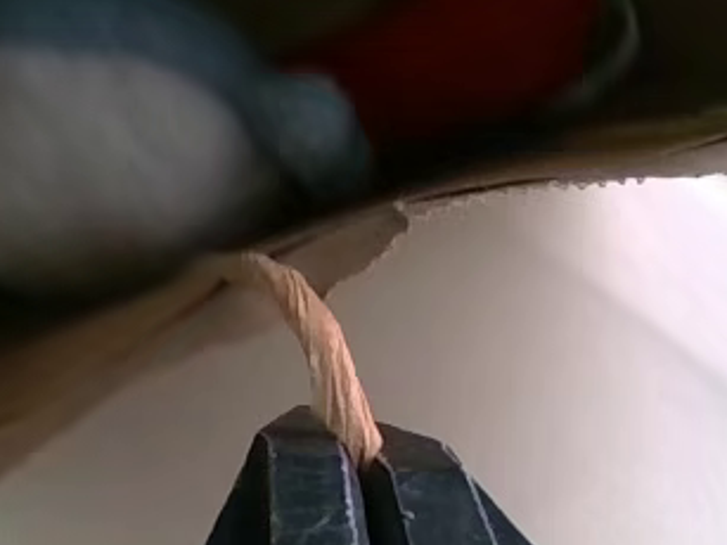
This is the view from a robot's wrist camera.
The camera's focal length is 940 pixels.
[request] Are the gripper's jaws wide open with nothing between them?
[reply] No, they're holding something.
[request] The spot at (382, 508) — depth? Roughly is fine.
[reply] about 7 centimetres
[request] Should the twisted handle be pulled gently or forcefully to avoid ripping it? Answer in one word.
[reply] Gently
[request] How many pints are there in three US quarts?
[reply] There are six pints in three US quarts.
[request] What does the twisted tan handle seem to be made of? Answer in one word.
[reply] Paper
